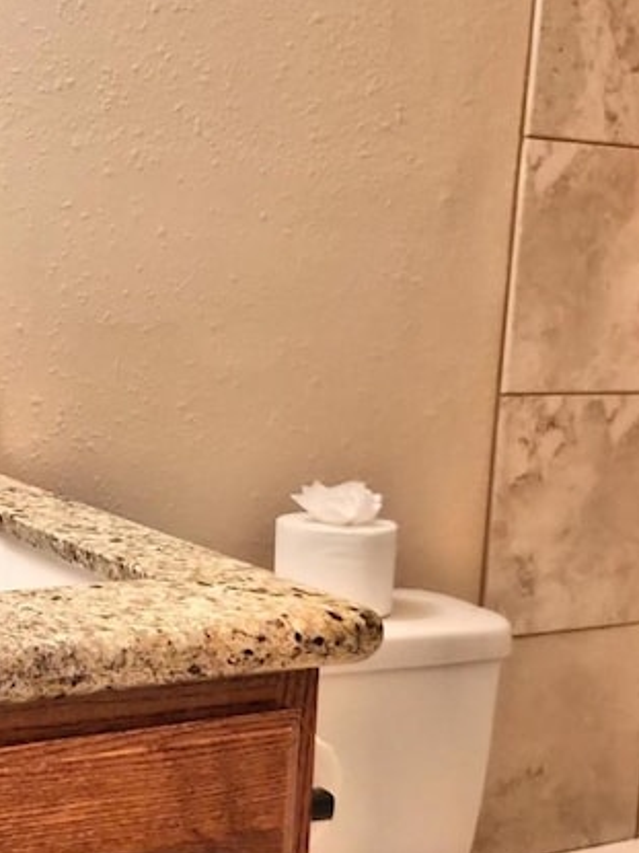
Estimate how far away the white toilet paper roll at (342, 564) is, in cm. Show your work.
Edges: (273, 564), (396, 564)
Physical size ~ 12.5 cm
Size in the image = 396 - 273 = 123 px
Focal length ~ 1410 px
Depth = focal length * physical size / size in the image = 1410 * 12.5 / 123 = 143.3 cm
